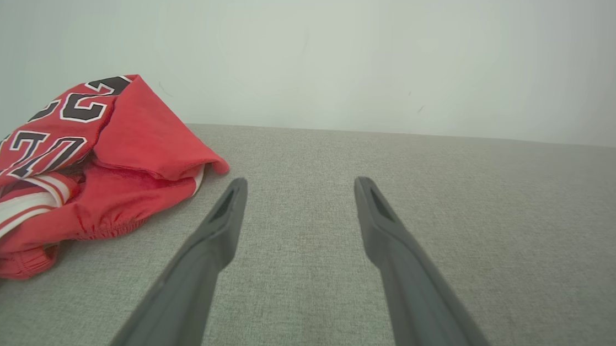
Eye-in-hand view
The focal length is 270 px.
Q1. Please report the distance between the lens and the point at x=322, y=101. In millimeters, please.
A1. The depth is 614 millimeters.

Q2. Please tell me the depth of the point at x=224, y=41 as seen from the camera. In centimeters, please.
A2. Roughly 54.9 centimeters from the viewpoint.

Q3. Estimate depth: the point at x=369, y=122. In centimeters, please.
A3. Roughly 63.9 centimeters.

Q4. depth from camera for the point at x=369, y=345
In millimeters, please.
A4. Estimated at 171 millimeters.

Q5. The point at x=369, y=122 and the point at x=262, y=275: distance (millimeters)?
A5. 510 millimeters or so.

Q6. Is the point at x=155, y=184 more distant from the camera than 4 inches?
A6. yes

